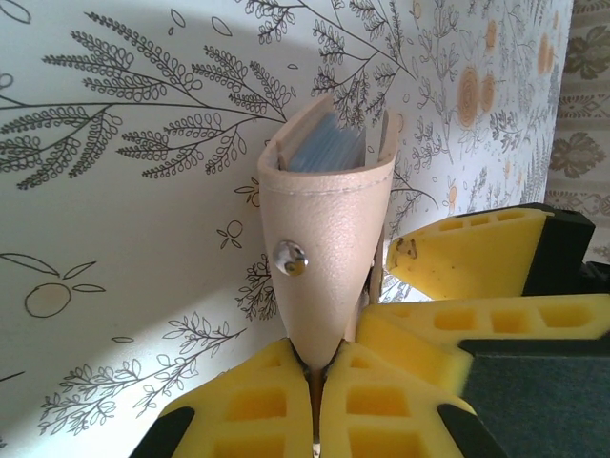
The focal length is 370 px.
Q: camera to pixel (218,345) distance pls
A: Looking through the camera, pixel (218,345) is about 12.0 cm away.
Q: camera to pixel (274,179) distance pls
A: Looking through the camera, pixel (274,179) is about 6.7 cm away.
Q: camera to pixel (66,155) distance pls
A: Looking through the camera, pixel (66,155) is about 7.9 cm away.
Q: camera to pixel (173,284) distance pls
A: Looking through the camera, pixel (173,284) is about 10.4 cm away.
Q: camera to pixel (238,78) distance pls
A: Looking through the camera, pixel (238,78) is about 10.9 cm away.
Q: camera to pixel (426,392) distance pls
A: Looking through the camera, pixel (426,392) is about 6.6 cm away.
